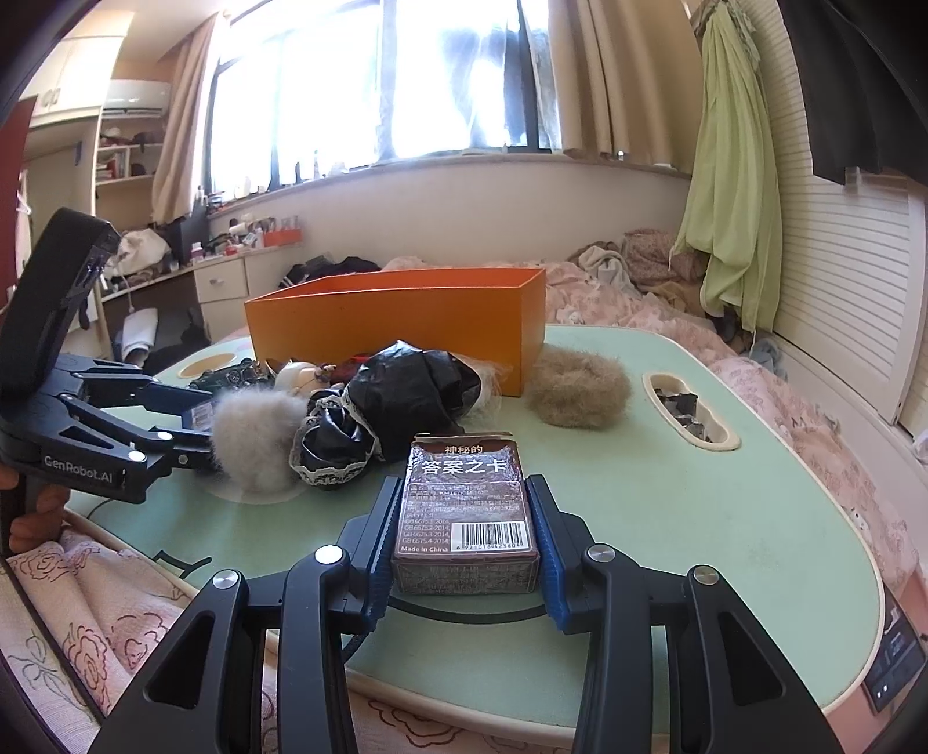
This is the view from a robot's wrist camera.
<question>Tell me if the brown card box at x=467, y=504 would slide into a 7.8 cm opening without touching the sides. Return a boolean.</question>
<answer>True</answer>
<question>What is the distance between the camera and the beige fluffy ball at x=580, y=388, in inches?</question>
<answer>Looks like 6.7 in.</answer>
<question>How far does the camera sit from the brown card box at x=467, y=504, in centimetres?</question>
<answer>I'd estimate 10.3 cm.</answer>
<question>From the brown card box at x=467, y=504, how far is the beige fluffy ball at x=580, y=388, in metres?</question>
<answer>They're about 0.095 m apart.</answer>
